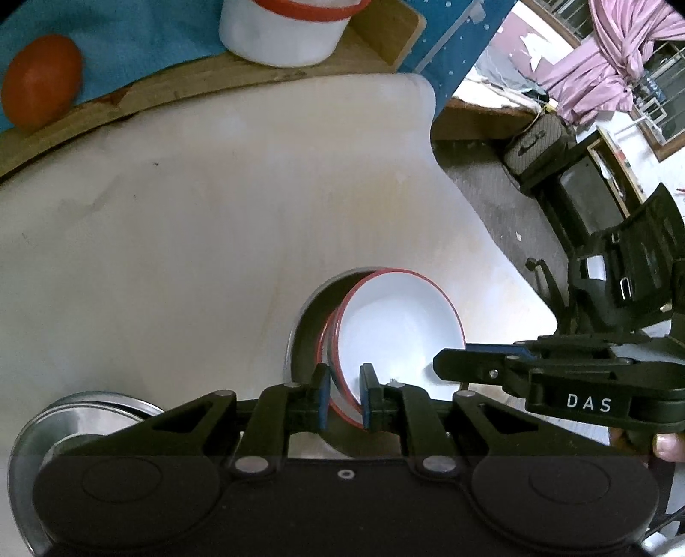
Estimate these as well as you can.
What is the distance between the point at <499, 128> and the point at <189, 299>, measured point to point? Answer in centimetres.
194.7cm
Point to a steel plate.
<86, 411>
